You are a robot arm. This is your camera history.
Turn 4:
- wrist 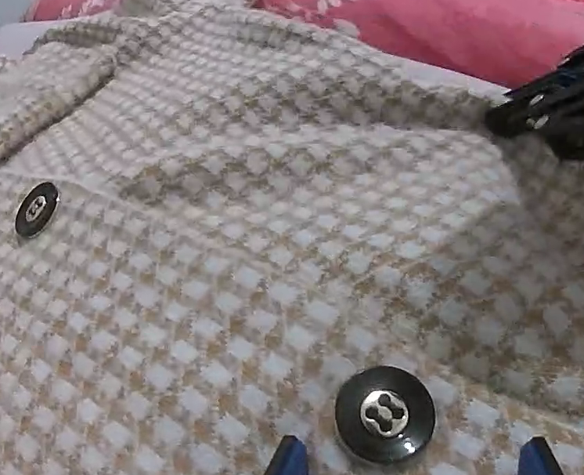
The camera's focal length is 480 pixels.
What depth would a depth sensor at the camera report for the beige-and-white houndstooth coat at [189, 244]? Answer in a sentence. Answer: Seen from the camera, the beige-and-white houndstooth coat at [189, 244] lies at a depth of 16.9 cm.
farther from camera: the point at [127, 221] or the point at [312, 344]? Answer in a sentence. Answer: Measured from the camera, the farther of the point at [127, 221] and the point at [312, 344] is the point at [127, 221].
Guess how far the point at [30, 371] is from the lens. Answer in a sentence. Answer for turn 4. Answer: The point at [30, 371] is at a depth of 14.0 cm.
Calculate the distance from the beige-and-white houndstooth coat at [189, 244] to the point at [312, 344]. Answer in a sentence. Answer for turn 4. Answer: The beige-and-white houndstooth coat at [189, 244] and the point at [312, 344] sit about 6.2 cm from each other.
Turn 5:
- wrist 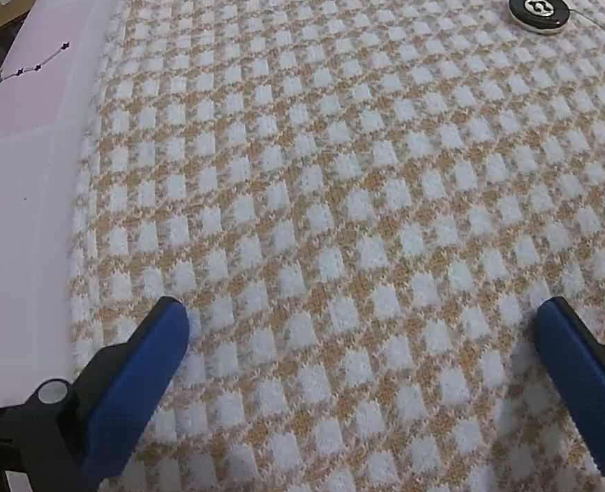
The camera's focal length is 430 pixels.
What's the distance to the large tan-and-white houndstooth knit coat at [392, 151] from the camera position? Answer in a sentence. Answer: The range from the camera to the large tan-and-white houndstooth knit coat at [392, 151] is 12.0 cm.
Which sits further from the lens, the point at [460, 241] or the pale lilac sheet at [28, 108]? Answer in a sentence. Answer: Of the pale lilac sheet at [28, 108] and the point at [460, 241], the one farther from the camera is the pale lilac sheet at [28, 108].
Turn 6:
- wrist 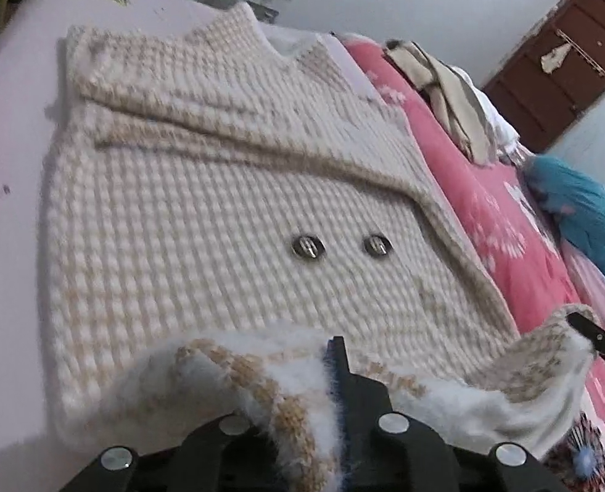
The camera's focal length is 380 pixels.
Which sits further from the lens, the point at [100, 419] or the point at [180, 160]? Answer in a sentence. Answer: Measured from the camera, the farther of the point at [180, 160] and the point at [100, 419] is the point at [180, 160].
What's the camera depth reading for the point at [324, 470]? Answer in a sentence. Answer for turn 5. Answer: The scene depth at the point at [324, 470] is 9.1 cm.
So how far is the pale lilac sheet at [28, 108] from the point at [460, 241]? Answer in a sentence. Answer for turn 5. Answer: Measured point to point, the pale lilac sheet at [28, 108] and the point at [460, 241] are 18.9 cm apart.
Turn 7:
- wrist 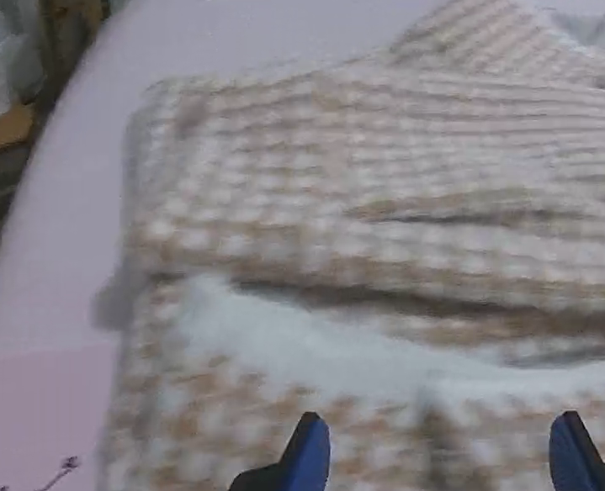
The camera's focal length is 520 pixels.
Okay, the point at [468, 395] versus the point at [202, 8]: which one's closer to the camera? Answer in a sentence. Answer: The nearer to the camera, of the point at [468, 395] and the point at [202, 8], is the point at [468, 395].
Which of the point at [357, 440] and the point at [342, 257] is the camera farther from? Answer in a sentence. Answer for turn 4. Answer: From the camera's viewpoint, the farther of the point at [357, 440] and the point at [342, 257] is the point at [342, 257].
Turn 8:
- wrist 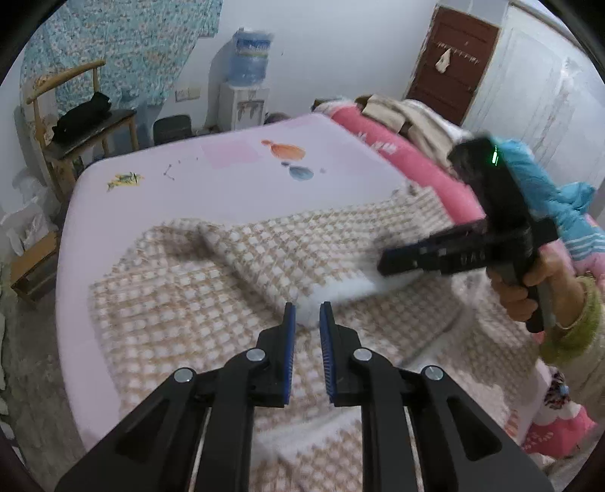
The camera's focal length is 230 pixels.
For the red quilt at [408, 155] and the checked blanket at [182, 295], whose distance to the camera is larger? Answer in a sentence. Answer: Of the red quilt at [408, 155] and the checked blanket at [182, 295], the more distant from the viewpoint is the red quilt.
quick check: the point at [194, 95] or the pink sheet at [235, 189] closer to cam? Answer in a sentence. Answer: Between the pink sheet at [235, 189] and the point at [194, 95], the nearer to the camera turns out to be the pink sheet at [235, 189].
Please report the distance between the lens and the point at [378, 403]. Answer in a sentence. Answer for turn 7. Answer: From where the picture was taken, the point at [378, 403] is about 13.9 cm away.
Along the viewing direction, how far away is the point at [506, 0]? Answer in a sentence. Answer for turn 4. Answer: Looking through the camera, the point at [506, 0] is about 32.5 cm away.
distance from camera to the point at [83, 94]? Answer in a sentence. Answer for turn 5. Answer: The z-distance from the camera to the point at [83, 94] is 16.0 cm.
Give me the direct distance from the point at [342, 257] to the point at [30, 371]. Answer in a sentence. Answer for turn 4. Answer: Taking depth into account, the point at [342, 257] and the point at [30, 371] are 11.1 cm apart.
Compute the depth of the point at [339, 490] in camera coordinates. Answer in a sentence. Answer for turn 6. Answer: The scene depth at the point at [339, 490] is 6.7 cm.
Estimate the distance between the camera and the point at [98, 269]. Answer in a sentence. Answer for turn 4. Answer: From where the picture was taken, the point at [98, 269] is about 16.6 cm away.
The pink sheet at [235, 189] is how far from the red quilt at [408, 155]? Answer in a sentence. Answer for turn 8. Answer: The red quilt at [408, 155] and the pink sheet at [235, 189] are 36.9 cm apart.
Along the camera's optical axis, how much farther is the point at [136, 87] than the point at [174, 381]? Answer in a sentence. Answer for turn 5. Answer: Measured from the camera, the point at [136, 87] sits behind the point at [174, 381] by 3.8 cm.
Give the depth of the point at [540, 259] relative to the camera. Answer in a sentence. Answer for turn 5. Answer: In camera coordinates, the point at [540, 259] has a depth of 10.2 cm.
